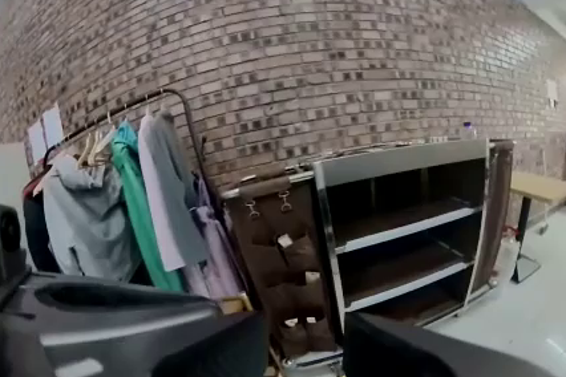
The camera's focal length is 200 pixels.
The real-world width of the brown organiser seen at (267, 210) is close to 26.9 cm.
